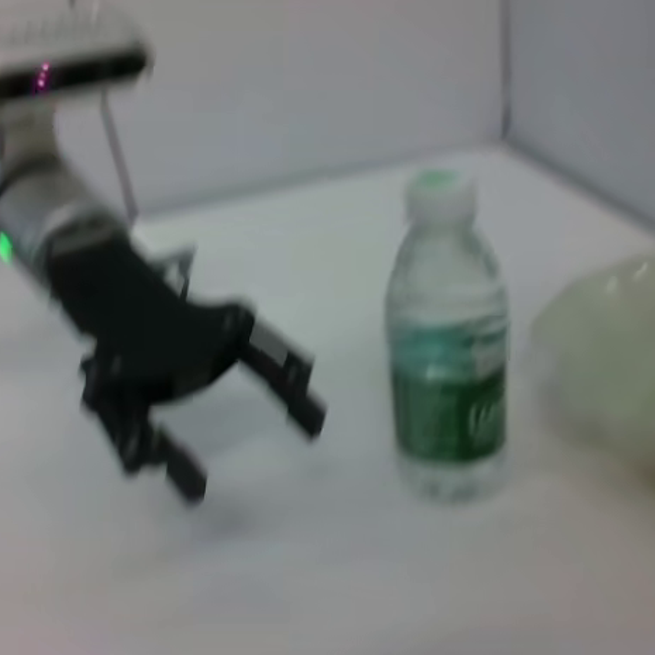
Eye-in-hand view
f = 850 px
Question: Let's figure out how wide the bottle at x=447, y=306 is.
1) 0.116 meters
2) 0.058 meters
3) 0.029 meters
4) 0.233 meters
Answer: 2)

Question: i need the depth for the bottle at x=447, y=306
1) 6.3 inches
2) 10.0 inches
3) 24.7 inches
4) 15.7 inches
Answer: 4)

